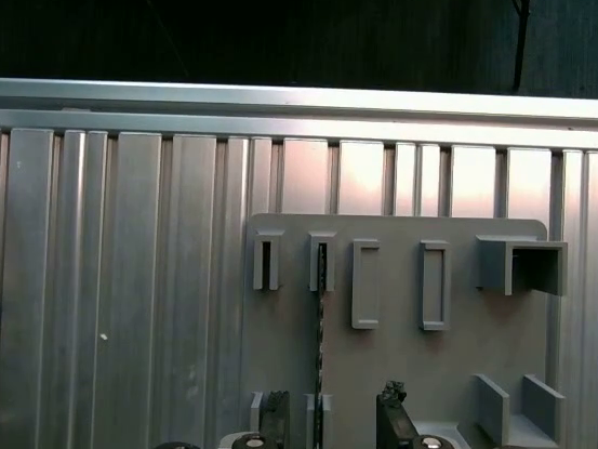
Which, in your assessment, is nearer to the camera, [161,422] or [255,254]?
[255,254]

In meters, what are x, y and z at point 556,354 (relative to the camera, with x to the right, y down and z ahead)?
(0.180, 0.091, 0.297)

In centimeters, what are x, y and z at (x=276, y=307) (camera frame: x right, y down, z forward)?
(-1.6, 5.7, 29.6)

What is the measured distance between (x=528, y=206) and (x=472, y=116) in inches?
2.94

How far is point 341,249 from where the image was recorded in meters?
0.294

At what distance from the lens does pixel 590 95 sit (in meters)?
1.098

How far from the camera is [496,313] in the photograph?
293 mm

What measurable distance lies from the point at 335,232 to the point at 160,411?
177 millimetres

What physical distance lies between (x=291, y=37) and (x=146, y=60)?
0.384 metres

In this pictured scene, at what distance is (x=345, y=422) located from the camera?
29.5 centimetres

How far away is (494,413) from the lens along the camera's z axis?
265 mm

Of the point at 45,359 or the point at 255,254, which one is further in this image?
the point at 45,359

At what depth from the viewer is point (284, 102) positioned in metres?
0.301

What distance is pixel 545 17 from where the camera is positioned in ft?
3.636

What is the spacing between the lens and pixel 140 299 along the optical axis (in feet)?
0.993

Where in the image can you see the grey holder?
(390, 357)

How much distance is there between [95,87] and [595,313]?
389mm
